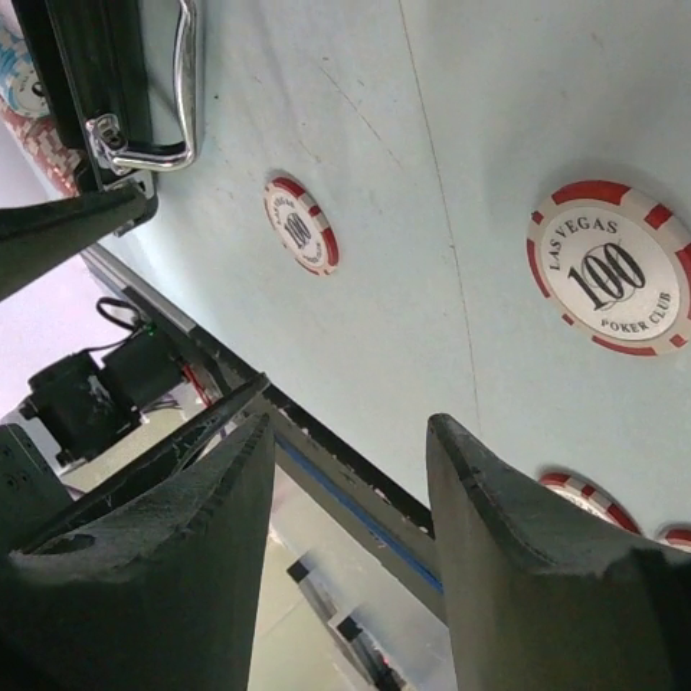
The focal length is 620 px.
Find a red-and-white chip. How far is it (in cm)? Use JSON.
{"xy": [618, 265], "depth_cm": 12.4}
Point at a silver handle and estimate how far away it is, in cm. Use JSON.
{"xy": [173, 157], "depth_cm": 25.9}
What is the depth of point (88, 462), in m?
0.53
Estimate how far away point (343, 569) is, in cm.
64.4
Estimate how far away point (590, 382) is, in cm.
15.5
